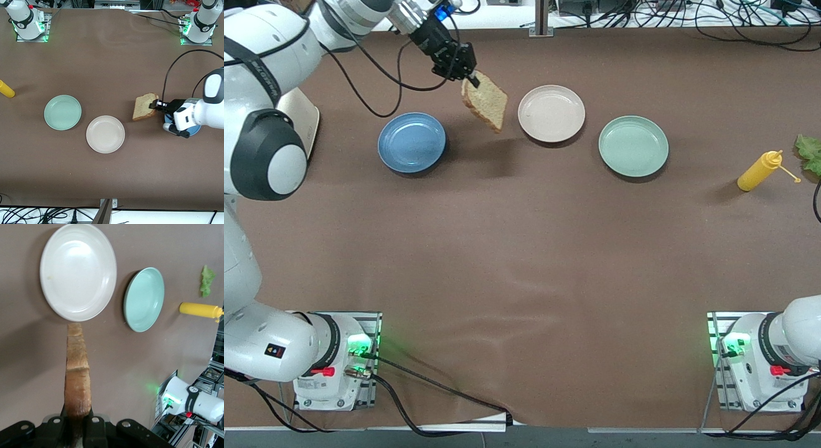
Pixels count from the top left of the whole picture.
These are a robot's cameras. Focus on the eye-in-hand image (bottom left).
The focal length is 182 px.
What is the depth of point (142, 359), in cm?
70.2
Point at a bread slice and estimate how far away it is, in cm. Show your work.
Pixel: (77, 373)
Edge pixels: (66, 371), (89, 371)
Span in pixels = 89 − 66 = 23 px
Real span ≈ 1.7 cm
Distance from the camera = focal length × real span / span in pixels = 182 × 1.7 / 23 = 13.5 cm
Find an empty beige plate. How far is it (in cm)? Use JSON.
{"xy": [78, 271], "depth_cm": 39.7}
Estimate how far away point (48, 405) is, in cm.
45.2
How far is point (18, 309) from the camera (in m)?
0.343
